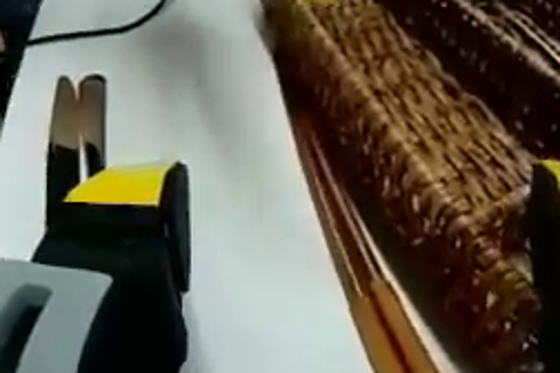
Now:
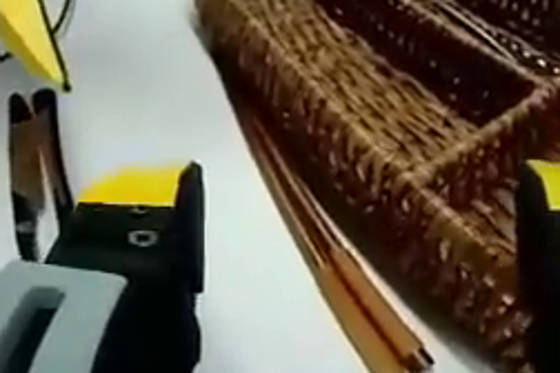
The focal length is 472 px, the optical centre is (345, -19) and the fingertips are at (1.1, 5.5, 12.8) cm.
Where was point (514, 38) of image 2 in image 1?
out of view
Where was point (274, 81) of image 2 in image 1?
[333, 91]
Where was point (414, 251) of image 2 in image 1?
[457, 292]
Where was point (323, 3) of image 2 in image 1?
[393, 10]
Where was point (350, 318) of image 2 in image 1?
[380, 355]
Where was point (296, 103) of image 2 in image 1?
[354, 117]
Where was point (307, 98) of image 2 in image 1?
[365, 114]
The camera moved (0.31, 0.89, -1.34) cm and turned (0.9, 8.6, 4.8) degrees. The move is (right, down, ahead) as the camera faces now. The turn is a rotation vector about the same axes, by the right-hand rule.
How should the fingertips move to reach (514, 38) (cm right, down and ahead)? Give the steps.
In image 1: out of view, so can't triangulate
Depth ≈ 29.0 cm
Right of the camera ≈ 10.9 cm
Down from the camera ≈ 3.7 cm
From the fingertips = (right, down, depth) - fingertips = (10.9, 3.7, 29.0) - (1.1, 5.5, 12.8) = (9.8, -1.8, 16.2) cm
Between the fingers? no
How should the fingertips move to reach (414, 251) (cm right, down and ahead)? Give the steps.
In image 1: (457, 292)
Lens distortion: too large to triangulate
Depth ≈ 14.5 cm
Right of the camera ≈ 2.4 cm
Down from the camera ≈ 9.6 cm
From the fingertips = (right, down, depth) - fingertips = (2.4, 9.6, 14.5) - (1.1, 5.5, 12.8) = (1.3, 4.1, 1.7) cm
Between the fingers? no
